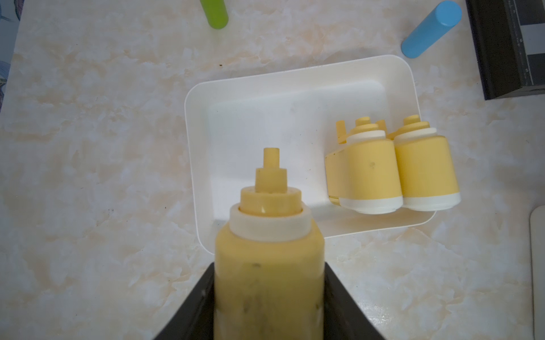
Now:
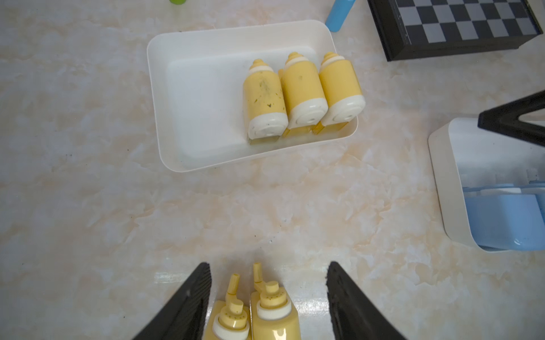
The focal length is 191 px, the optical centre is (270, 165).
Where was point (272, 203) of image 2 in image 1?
hidden
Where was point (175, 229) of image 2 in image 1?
hidden
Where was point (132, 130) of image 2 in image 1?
[170, 185]
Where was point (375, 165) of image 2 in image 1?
[448, 244]
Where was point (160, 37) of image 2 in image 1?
[199, 86]
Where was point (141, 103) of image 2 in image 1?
[179, 154]
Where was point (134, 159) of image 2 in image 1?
[171, 218]
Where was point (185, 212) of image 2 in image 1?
hidden
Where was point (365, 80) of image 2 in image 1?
[448, 127]
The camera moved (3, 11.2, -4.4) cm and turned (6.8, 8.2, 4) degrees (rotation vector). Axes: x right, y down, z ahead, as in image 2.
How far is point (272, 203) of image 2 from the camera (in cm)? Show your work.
Same point in image 1: hidden, so can't triangulate
Depth ≈ 27.5 cm
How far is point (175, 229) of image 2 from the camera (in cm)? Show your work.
Same point in image 1: hidden, so can't triangulate
Depth ≈ 25.3 cm
